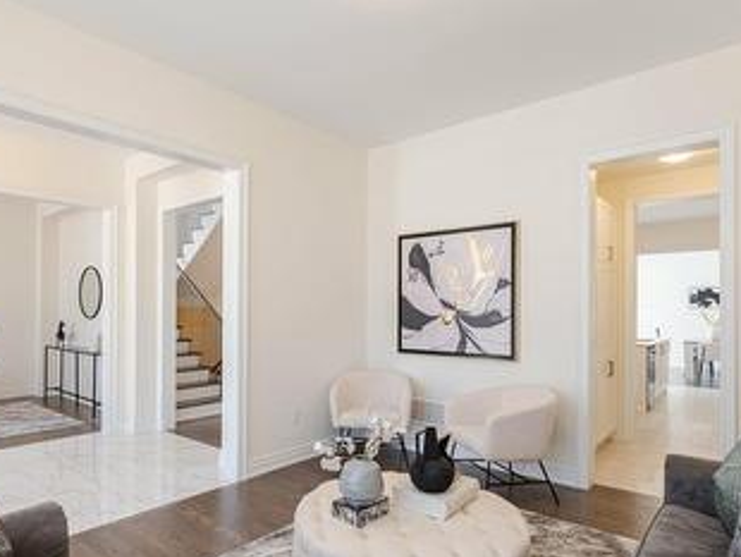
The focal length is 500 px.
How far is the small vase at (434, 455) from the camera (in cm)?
216.4
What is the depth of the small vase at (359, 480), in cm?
207.8
